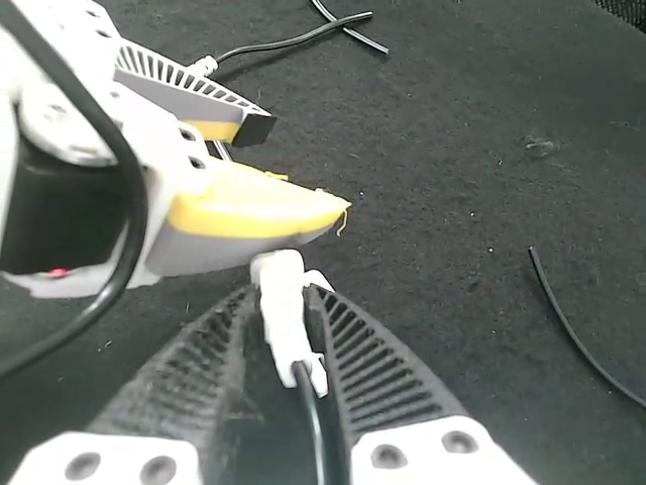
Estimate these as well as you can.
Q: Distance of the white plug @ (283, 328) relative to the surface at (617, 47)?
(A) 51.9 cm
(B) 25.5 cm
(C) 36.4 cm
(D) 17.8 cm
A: C
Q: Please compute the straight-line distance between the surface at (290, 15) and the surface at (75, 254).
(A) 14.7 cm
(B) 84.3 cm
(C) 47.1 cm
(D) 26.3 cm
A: D
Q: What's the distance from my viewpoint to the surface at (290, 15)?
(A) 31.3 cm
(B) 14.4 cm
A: A
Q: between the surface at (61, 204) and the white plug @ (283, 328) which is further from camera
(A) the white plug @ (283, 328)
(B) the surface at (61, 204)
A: A
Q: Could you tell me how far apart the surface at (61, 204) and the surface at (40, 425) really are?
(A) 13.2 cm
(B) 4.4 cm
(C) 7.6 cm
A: A
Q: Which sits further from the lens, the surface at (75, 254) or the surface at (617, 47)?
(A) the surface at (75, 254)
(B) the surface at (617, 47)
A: B
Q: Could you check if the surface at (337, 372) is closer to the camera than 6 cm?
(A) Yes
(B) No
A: B
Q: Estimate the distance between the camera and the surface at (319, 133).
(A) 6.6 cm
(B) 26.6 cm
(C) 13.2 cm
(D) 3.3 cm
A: B
